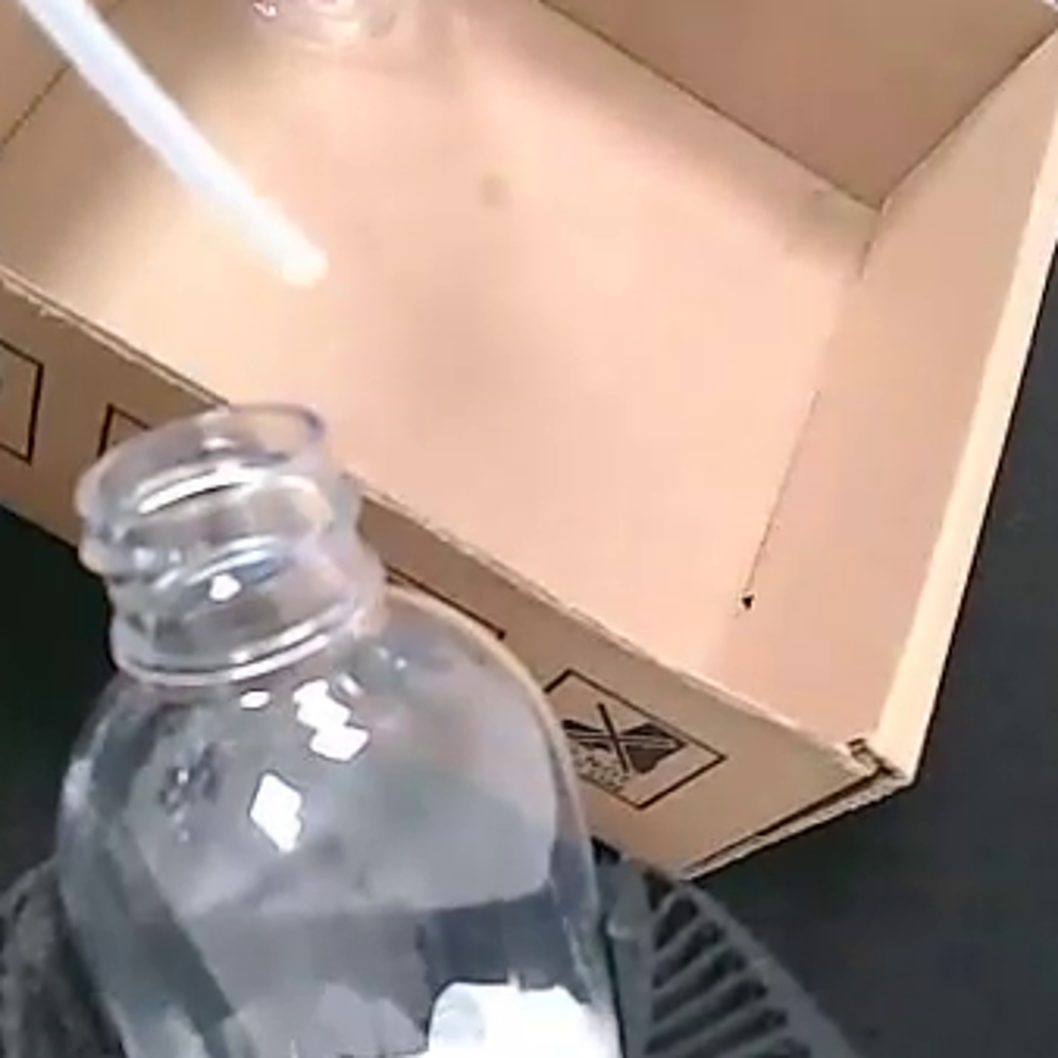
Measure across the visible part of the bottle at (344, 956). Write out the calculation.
True size ≈ 4.0 cm
Opposite edges: (97, 992), (599, 919)
Apparent size = √((599 − 97)² + (992 − 919)²) = 507 px
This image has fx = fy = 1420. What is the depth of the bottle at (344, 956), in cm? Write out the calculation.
Depth = focal length × true size / apparent size = 1420 × 4.0 / 507 = 11.2 cm
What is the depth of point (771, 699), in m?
0.197
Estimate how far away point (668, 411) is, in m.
0.236
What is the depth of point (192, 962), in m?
0.107
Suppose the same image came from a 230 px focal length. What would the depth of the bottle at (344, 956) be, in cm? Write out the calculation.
Depth = focal length × true size / apparent size = 230 × 4.0 / 507 = 1.8 cm
